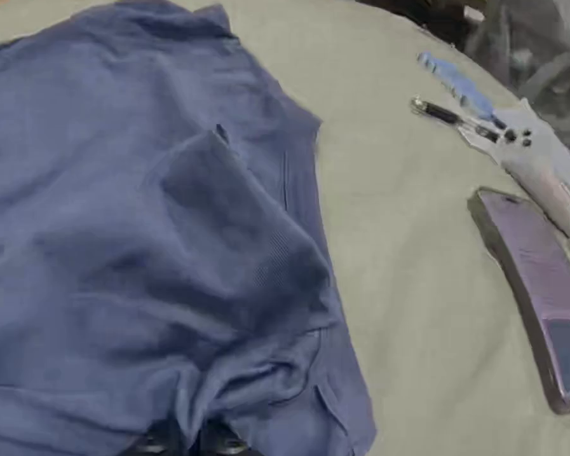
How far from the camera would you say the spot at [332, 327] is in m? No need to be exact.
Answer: 0.15 m
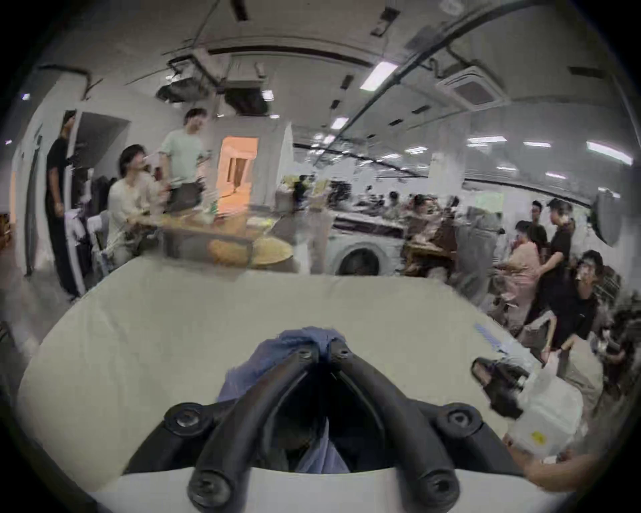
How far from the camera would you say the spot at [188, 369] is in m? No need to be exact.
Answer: 0.34 m
